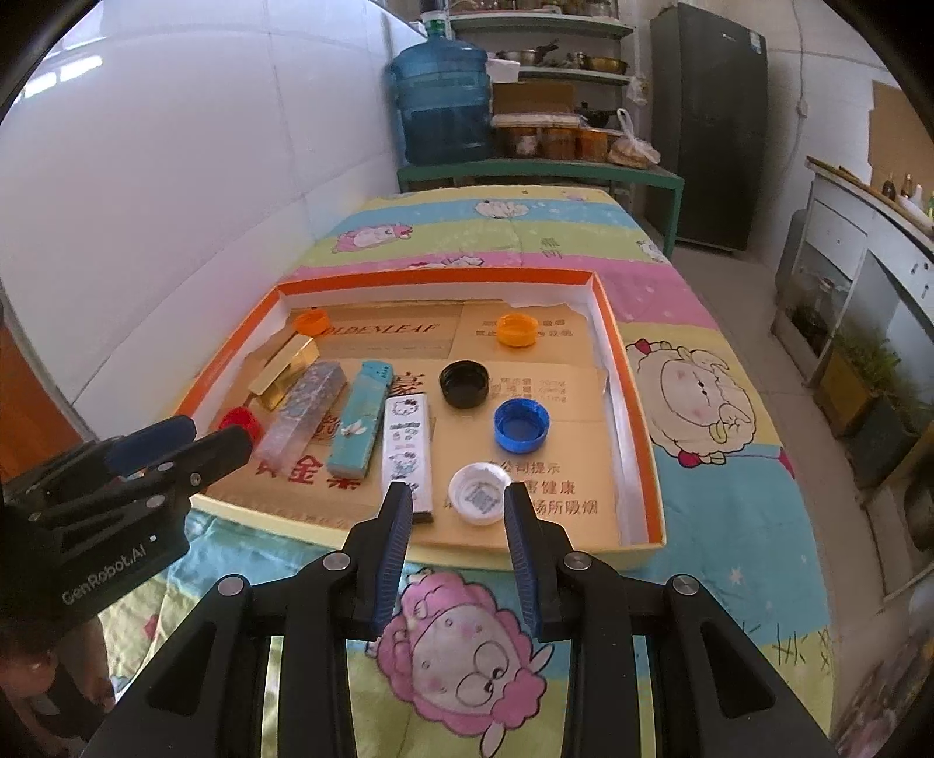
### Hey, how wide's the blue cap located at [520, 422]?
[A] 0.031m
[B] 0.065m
[A] 0.031m

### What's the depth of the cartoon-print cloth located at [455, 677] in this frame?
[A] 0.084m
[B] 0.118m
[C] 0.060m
[B] 0.118m

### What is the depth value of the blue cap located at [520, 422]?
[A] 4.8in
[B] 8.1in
[B] 8.1in

